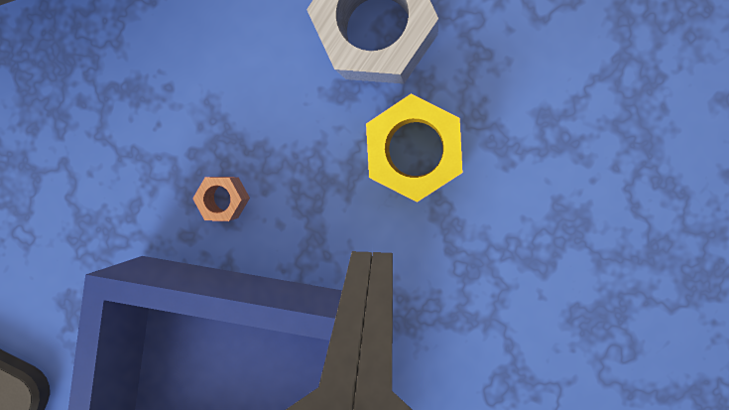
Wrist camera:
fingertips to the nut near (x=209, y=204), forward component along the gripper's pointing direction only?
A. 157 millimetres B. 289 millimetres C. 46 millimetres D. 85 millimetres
C. 46 millimetres
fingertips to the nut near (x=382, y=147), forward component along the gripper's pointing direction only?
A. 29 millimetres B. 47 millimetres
B. 47 millimetres
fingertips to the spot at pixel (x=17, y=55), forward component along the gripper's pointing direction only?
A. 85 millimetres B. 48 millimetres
A. 85 millimetres
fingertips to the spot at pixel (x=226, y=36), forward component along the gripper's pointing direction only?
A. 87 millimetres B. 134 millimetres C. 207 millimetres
A. 87 millimetres
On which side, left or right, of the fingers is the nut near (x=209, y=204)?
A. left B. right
A. left
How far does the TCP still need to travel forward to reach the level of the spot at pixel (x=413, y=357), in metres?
0.015 metres
